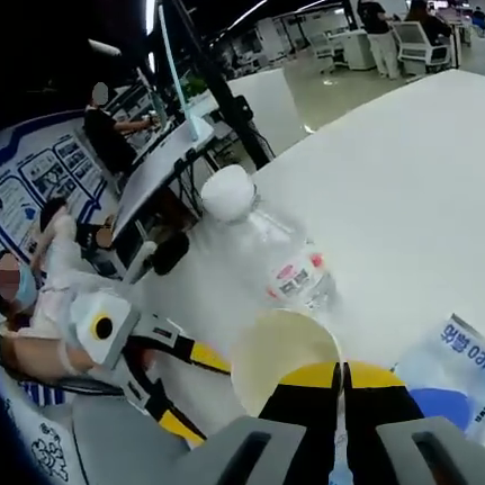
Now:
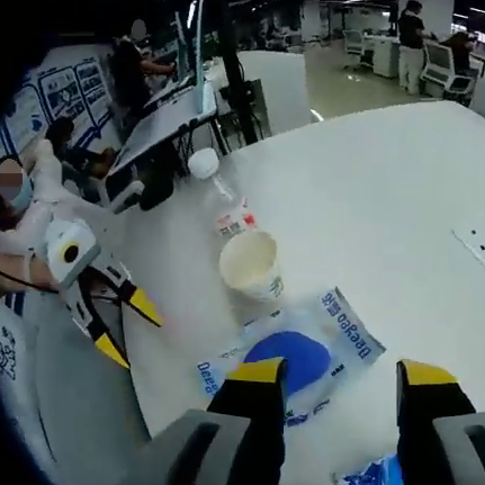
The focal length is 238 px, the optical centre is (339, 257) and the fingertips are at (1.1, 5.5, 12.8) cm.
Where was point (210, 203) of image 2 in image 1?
[250, 251]
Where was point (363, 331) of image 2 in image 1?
out of view
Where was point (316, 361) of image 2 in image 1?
[455, 412]
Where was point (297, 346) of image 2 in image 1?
[430, 405]
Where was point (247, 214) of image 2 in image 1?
[313, 253]
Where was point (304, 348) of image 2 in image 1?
[439, 404]
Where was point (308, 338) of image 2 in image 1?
[440, 389]
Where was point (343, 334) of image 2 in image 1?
[481, 371]
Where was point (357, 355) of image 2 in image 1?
out of view
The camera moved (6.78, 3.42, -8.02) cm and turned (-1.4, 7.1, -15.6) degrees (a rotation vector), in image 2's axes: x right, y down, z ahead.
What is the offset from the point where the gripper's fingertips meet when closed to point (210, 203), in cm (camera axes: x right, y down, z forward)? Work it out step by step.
Match in image 1: (250, 251)
Lens distortion: too large to triangulate
Estimated depth: about 21.9 cm
Right of the camera: about -13.6 cm
Down from the camera: about -5.7 cm
Offset = (right, down, depth) - fingertips = (-13.6, -5.7, 21.9) - (1.1, 5.5, 12.8) = (-14.7, -11.2, 9.1) cm
Between the fingers? no
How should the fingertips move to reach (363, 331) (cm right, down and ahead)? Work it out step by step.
Match in image 1: out of view, so can't triangulate
Estimated depth: about 24.9 cm
Right of the camera: about 2.6 cm
Down from the camera: about 8.1 cm
Offset = (right, down, depth) - fingertips = (2.6, 8.1, 24.9) - (1.1, 5.5, 12.8) = (1.5, 2.6, 12.1) cm
Between the fingers? no
